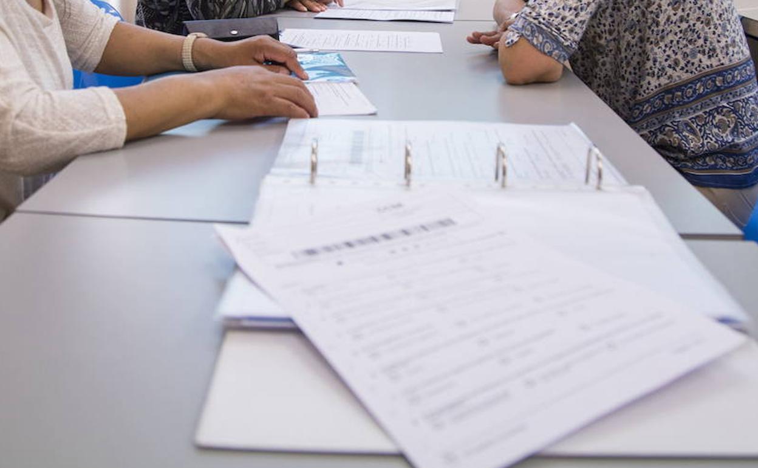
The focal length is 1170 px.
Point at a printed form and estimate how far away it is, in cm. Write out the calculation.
Location: (439, 152)
Edges: (281, 146), (621, 177)
Apparent size = sqrt((621 - 281)^2 + (177 - 146)^2) = 341 px
Actual size ≈ 29.0 cm
Distance from the camera = focal length * actual size / apparent size = 1170 * 29.0 / 341 = 99.5 cm
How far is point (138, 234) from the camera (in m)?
0.87
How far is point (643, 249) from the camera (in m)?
0.83
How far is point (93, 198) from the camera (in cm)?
92.5
